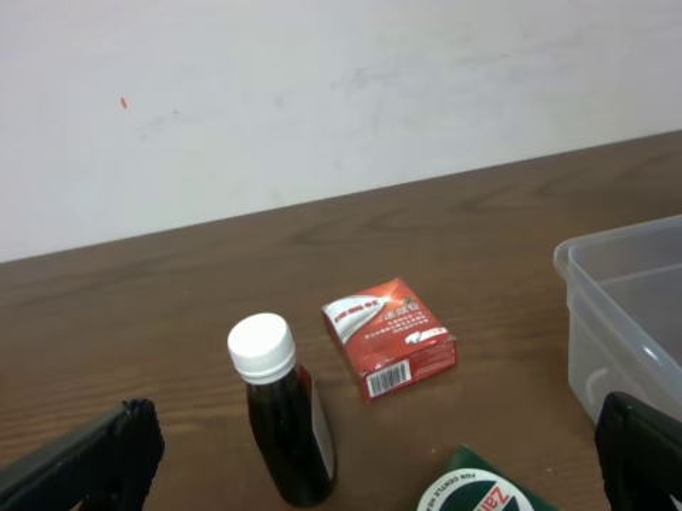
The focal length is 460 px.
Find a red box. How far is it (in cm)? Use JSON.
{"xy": [390, 338], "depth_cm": 31.8}
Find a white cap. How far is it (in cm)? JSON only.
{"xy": [262, 345], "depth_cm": 21.8}
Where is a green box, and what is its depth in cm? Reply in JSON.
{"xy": [478, 488], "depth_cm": 22.6}
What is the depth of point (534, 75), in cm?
56.8
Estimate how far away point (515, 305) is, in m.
0.377
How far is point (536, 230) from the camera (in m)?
0.471
